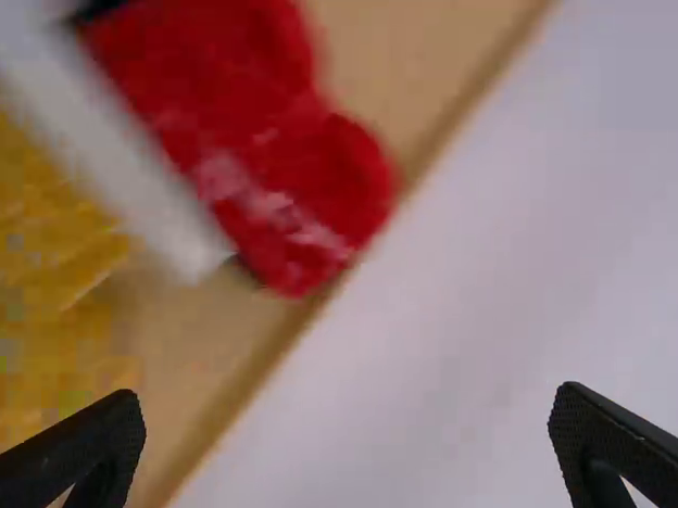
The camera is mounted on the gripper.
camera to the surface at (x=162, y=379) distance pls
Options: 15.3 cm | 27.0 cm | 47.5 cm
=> 15.3 cm
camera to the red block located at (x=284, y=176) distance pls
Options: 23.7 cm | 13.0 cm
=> 13.0 cm
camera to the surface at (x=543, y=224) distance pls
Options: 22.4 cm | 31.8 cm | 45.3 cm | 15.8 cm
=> 22.4 cm
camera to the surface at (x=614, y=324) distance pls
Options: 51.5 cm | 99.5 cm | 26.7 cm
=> 26.7 cm
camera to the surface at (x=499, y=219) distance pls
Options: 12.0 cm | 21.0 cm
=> 21.0 cm
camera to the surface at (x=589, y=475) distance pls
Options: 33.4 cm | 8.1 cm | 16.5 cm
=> 8.1 cm
